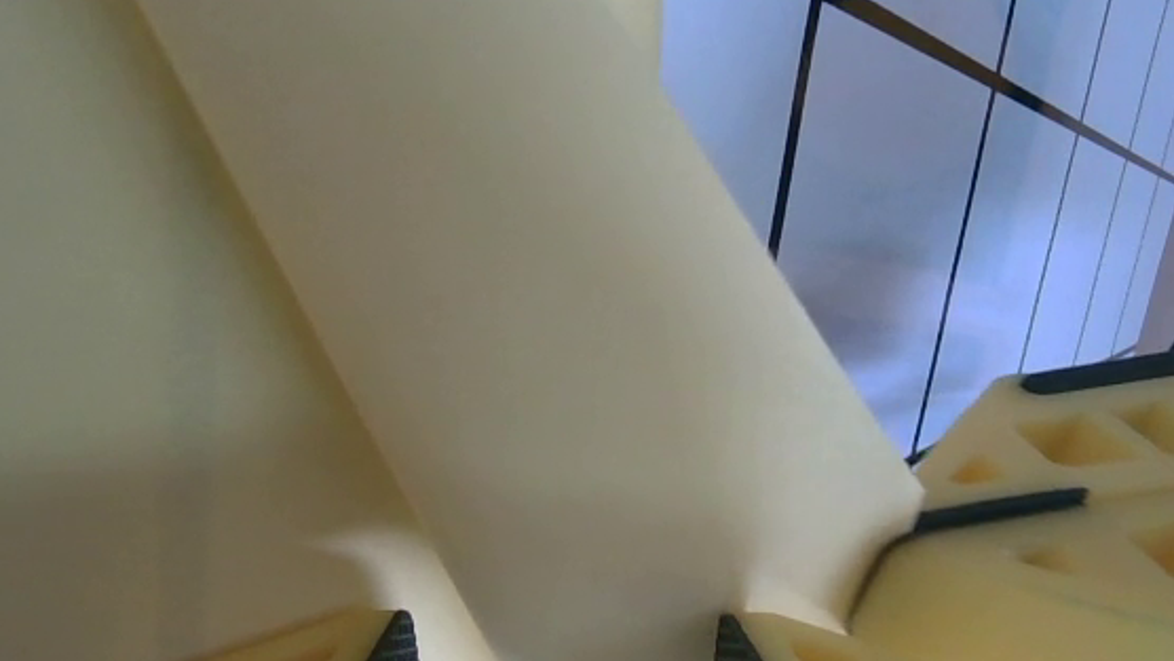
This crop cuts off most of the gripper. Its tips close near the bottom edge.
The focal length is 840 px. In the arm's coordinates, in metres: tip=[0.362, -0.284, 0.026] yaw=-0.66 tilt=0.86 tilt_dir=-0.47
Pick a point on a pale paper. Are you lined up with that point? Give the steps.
Pale paper: pixel (412, 256)
Going straight down, the gripper lands at: (528, 627)
Offset right in the image: about -0.011 m
Offset up in the image: about 0.045 m
Image right, in the arm's axes = (cos(yaw), sin(yaw)) = (cos(-0.66), sin(-0.66)) = (0.790, -0.613)
Image up, in the arm's axes = (-sin(yaw), cos(yaw)) = (0.613, 0.790)
Move = offset right * image right + offset up * image up = -0.011 * (0.790, -0.613) + 0.045 * (0.613, 0.790) = (0.019, 0.042) m
Target = tip + move = (0.362, -0.284) + (0.019, 0.042) = (0.381, -0.242) m
Length of the move = sqrt(0.019^2 + 0.042^2) = 0.046 m
Lined up (within 0.02 m)? 0.046 >= 0.02, so no
